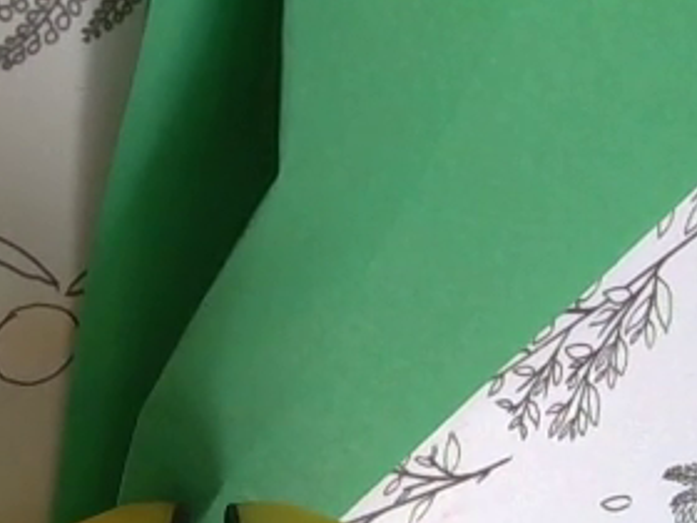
> The paper at column 379, row 88 is how far from the camera? Round it. Tell me briefly.
I'd estimate 10 cm.
> The surface at column 538, row 389 is how far from the camera? Round it. Tell me briefly.
I'd estimate 12 cm.
> The surface at column 314, row 489 is how far from the camera? Round it. Tell me briefly.
I'd estimate 11 cm.
> The surface at column 668, row 409 is how far from the camera? Round it. Tell me briefly.
I'd estimate 14 cm.
> The surface at column 275, row 364 is how far from the camera? Round it. Tell me briefly.
I'd estimate 10 cm.
> The surface at column 342, row 389 is how far from the camera? Round it. Tell me briefly.
I'd estimate 10 cm.
> What's the z-distance of the surface at column 536, row 442 from the camera? Round it. Tell me briefly.
Roughly 12 cm.
> Determine whether the surface at column 210, row 407 is located at a distance greater than 15 cm from the camera.
no
